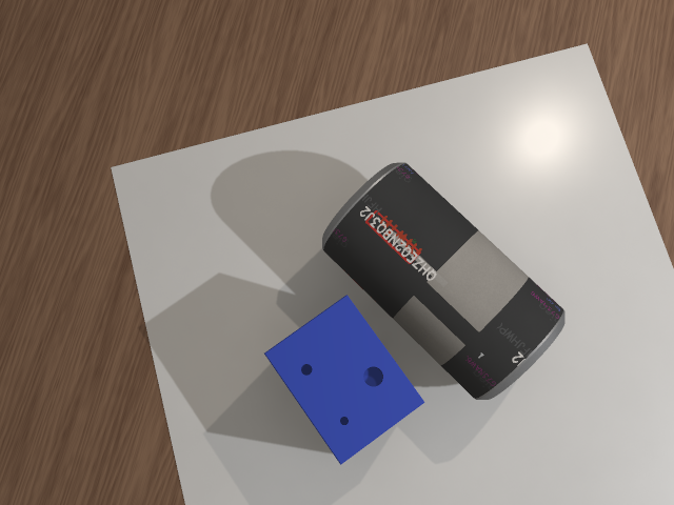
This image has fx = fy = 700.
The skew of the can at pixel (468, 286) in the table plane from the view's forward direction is 45°.
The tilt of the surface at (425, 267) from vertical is 76°.
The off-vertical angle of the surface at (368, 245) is 54°.
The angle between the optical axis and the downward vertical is 12°.
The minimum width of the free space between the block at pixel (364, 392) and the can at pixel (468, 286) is 1 centimeter.
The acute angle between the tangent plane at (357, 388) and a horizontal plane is 0°.
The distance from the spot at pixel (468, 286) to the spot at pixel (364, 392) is 7 centimeters.
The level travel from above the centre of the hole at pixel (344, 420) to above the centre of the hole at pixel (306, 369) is 3 centimeters.
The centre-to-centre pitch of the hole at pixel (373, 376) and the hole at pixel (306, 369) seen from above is 3 centimeters.
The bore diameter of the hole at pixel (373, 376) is 1 centimeter.
